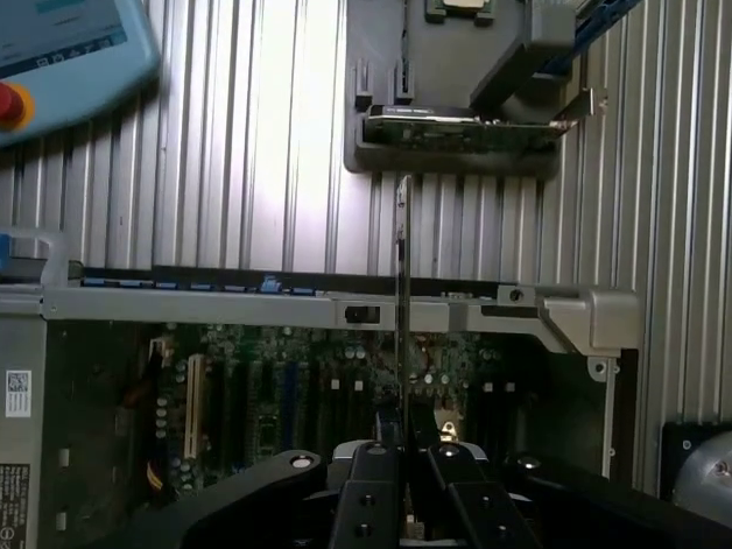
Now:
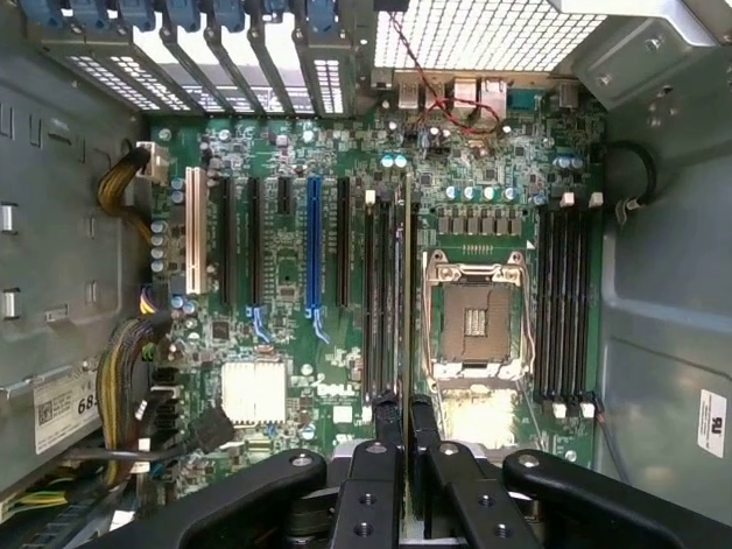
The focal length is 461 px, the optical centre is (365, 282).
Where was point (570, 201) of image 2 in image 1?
[489, 389]
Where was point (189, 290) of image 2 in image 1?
[187, 455]
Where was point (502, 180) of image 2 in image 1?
[440, 366]
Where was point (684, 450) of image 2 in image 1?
out of view
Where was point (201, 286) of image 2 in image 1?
[196, 451]
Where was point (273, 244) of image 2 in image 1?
[256, 413]
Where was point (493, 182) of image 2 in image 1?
[432, 367]
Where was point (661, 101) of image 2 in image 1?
hidden
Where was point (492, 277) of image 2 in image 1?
hidden
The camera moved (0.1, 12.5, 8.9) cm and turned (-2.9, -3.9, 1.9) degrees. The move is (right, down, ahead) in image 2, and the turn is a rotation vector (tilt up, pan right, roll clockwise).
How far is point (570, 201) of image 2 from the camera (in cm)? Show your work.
Same point in image 1: (489, 389)
Lens distortion: small
Corrected for the turn = (489, 389) rotated by (2.9, 3.9, -1.9) degrees = (525, 362)
Parallax in y = 362 − 201 = 161 px
Pixels from centre = 362 − 282 = 80 px
Depth = (focal length × move down − pixels from centre × move ahead) / parallax = (461 × 12.5 − 80 × 8.9) / 161 = (5762.5 − 712) / 161 = 5050.5 / 161 = 31.4 cm
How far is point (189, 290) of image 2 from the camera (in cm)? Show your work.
Same point in image 1: (187, 455)
Lens distortion: small
Corrected for the turn = (187, 455) rotated by (2.9, 3.9, -1.9) degrees = (230, 430)
Parallax in y = 430 − 290 = 140 px
Pixels from centre = 430 − 282 = 148 px
Depth = (focal length × move down − pixels from centre × move ahead) / parallax = (461 × 12.5 − 148 × 8.9) / 140 = (5762.5 − 1317.2) / 140 = 4445.3 / 140 = 31.8 cm
